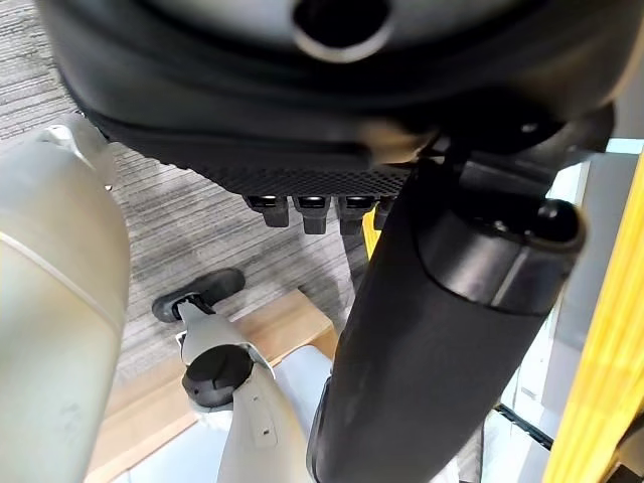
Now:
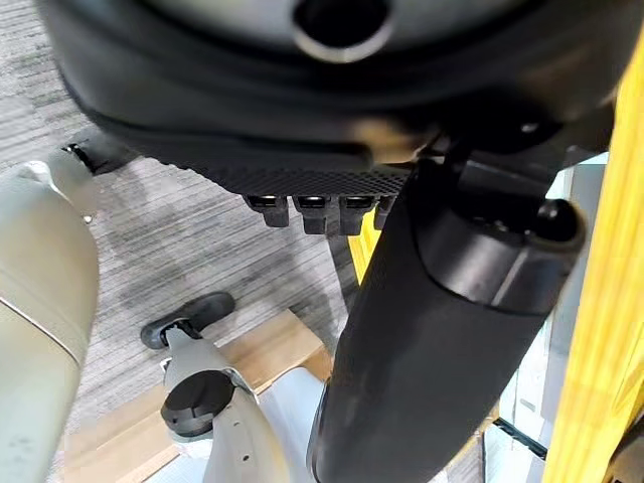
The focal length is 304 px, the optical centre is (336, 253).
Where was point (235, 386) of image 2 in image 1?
[254, 362]
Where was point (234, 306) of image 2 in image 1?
[245, 283]
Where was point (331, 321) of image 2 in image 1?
[339, 302]
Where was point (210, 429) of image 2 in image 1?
[230, 401]
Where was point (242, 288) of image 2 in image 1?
[252, 265]
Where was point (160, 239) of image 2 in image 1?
[172, 212]
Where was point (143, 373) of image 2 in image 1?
[154, 346]
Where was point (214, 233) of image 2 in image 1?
[226, 208]
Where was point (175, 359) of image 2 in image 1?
[191, 333]
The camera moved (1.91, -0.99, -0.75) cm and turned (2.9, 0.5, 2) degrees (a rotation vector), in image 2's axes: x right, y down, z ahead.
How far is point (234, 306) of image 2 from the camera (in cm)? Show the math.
Match in image 1: (245, 283)
Lens distortion: small
Without the rotation = (245, 283) rotated by (-2.9, -0.5, -2) degrees = (243, 302)
Shift in x = 243 − 234 = 9 px, too small to triangulate
Estimated depth ≈ 63.8 cm
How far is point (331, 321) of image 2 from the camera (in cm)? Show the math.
Match in image 1: (339, 302)
Lens distortion: small
Without the rotation = (339, 302) rotated by (-2.9, -0.5, -2) degrees = (338, 318)
Shift in x = 338 − 331 = 7 px, too small to triangulate
Estimated depth ≈ 79.5 cm
